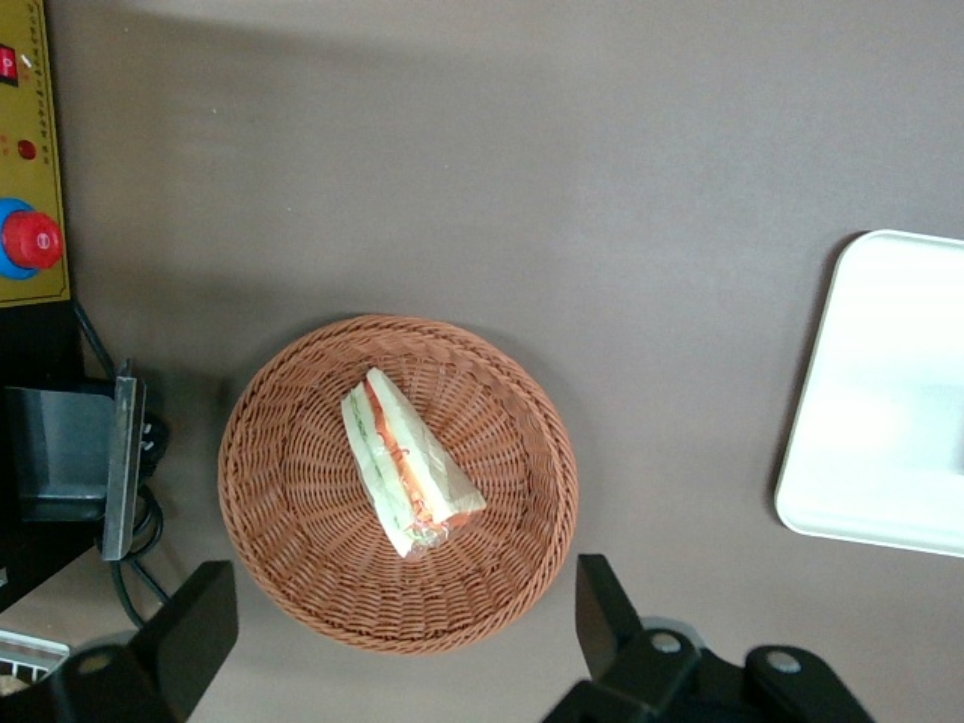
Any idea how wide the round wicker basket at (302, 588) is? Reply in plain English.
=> About 0.290 m.
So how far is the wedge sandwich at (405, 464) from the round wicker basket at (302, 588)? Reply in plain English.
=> ~0.184 m
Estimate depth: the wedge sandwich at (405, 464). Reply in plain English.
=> It's 0.420 m away.
